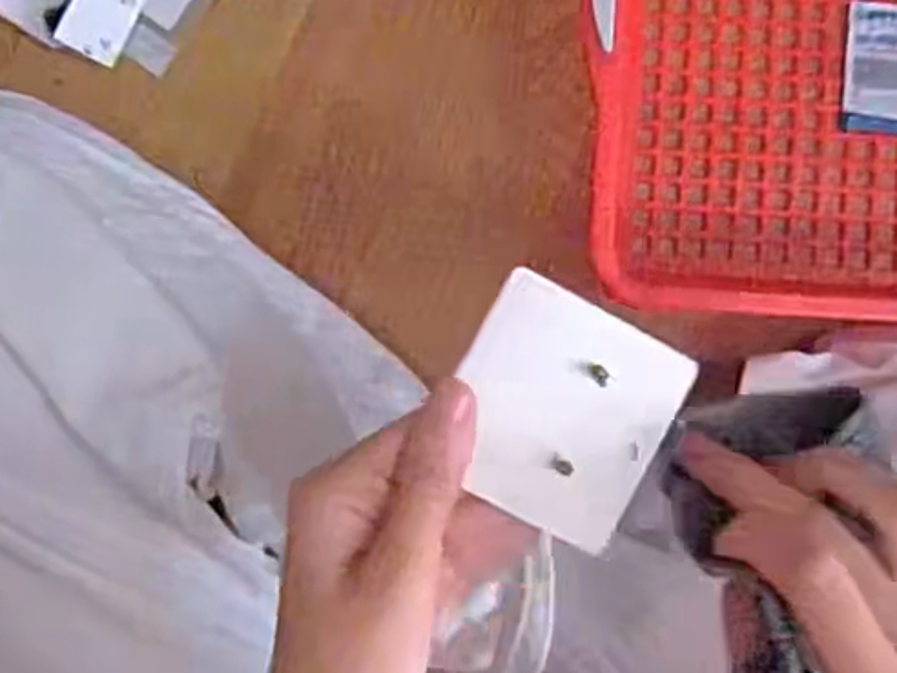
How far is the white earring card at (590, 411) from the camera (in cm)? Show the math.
Opposite edges: (611, 313), (501, 511)
True size ≈ 7.1 cm
Size in the image = sqrt((611 - 501)^2 + (511 - 313)^2) = 227 px
Focal length ≈ 1070 px
Depth = focal length * true size / size in the image = 1070 * 7.1 / 227 = 33.5 cm
